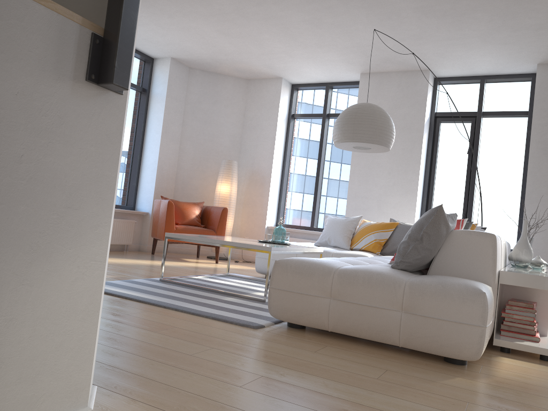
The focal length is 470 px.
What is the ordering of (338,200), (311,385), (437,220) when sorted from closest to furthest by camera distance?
(311,385) < (437,220) < (338,200)

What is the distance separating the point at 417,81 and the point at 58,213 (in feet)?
20.7

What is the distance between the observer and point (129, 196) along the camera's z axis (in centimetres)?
734

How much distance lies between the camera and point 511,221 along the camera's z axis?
6342 millimetres

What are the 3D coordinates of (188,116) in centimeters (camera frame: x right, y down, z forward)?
(-139, -144, 766)

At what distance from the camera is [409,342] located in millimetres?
2534

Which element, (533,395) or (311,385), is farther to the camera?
(533,395)

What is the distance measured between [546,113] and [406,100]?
175 centimetres

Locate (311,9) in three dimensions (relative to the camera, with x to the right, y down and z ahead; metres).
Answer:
(0.41, -2.14, 5.17)

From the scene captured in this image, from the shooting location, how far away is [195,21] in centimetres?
584

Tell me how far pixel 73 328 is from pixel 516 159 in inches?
255

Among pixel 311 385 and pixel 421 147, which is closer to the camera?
pixel 311 385

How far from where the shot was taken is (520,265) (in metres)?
3.89

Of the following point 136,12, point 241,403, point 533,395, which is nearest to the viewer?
point 136,12

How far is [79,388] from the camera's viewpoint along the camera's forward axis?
1.20 meters

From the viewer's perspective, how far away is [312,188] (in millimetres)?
7740

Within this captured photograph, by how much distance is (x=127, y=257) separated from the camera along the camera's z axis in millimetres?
6041

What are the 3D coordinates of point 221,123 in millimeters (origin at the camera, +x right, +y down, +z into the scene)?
(-868, -1344, 7818)

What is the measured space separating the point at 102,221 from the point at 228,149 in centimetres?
671

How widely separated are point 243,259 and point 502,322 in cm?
483

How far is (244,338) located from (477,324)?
3.90ft

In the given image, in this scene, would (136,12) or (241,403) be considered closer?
(136,12)

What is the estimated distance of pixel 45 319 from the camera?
109cm
